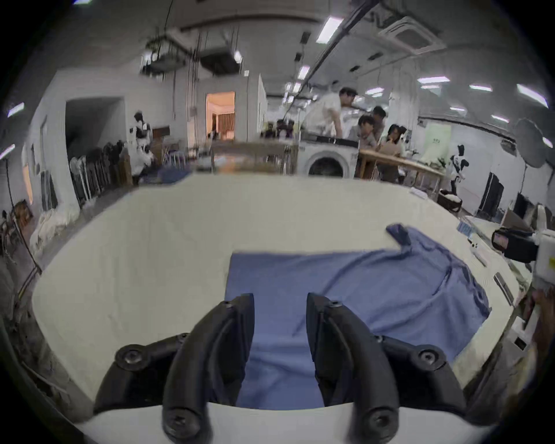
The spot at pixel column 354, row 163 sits 4.6 ft from the camera.
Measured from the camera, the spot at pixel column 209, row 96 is 15.2 ft away.
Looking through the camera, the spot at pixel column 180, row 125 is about 14.3 ft away.
